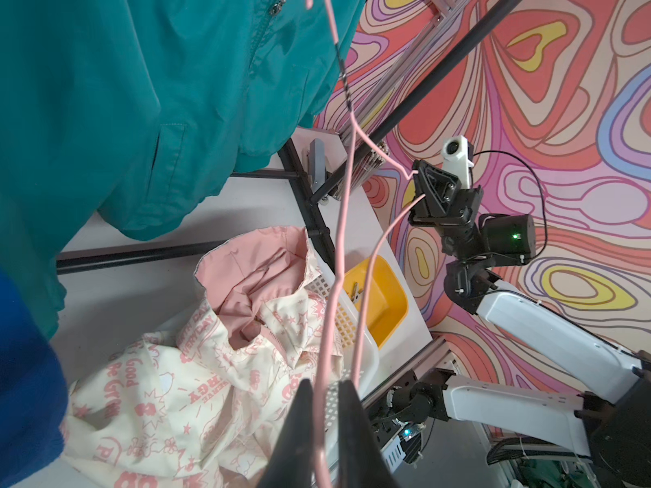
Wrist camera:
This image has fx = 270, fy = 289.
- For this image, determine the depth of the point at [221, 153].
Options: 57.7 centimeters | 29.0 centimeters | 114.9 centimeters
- 29.0 centimeters
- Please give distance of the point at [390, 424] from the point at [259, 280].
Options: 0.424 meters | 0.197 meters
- 0.424 meters
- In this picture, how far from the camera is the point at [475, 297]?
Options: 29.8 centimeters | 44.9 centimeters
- 44.9 centimeters
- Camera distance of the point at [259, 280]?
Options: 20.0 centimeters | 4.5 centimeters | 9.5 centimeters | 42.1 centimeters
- 42.1 centimeters
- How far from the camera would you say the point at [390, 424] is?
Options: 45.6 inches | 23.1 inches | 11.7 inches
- 23.1 inches
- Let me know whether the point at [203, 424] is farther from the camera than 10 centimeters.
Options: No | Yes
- Yes
